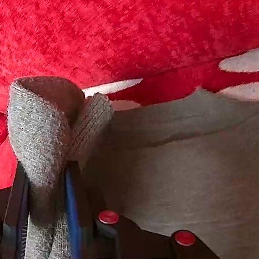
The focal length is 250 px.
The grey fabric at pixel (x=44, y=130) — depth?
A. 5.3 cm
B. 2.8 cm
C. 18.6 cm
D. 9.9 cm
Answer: D
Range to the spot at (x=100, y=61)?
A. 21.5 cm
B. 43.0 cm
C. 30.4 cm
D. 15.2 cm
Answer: A
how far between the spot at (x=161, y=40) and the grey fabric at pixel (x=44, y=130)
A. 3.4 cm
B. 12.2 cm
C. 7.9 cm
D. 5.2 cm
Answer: B
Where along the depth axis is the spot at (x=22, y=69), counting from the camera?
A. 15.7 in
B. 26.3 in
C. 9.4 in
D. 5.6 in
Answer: C
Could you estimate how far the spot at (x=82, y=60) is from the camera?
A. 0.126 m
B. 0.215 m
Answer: B
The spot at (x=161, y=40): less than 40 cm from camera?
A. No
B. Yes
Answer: B
